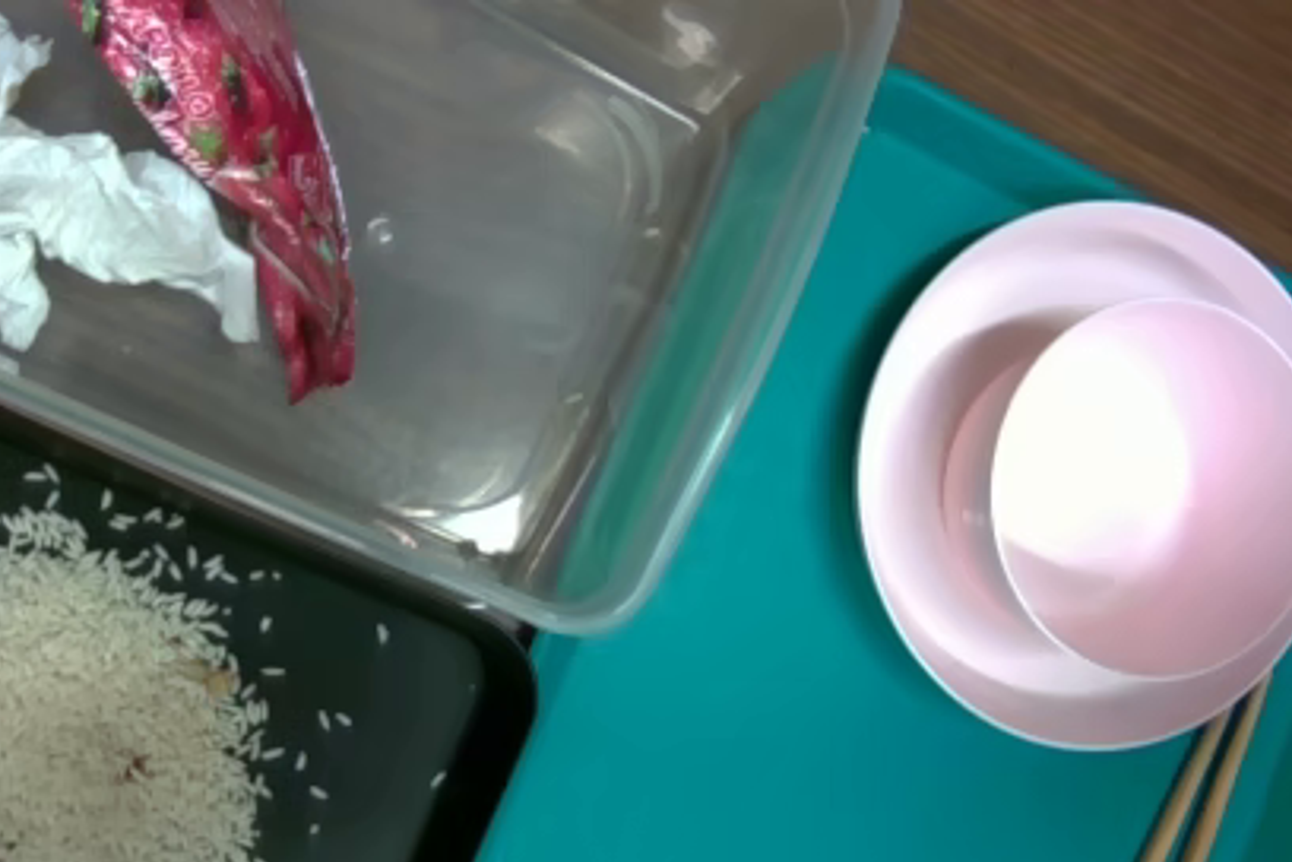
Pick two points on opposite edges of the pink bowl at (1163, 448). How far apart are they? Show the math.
Real size ~ 12.1 cm
Edge pixels: (1162, 302), (1162, 676)
Size in pixels = 676 - 302 = 374 px
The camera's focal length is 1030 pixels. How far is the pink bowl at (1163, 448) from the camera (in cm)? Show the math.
Distance from the camera = focal length * real size / size in pixels = 1030 * 12.1 / 374 = 33.3 cm
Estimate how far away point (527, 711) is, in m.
0.336
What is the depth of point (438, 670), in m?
0.337
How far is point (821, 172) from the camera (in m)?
0.245
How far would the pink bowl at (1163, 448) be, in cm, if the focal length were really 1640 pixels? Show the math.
Distance from the camera = focal length * real size / size in pixels = 1640 * 12.1 / 374 = 53.1 cm
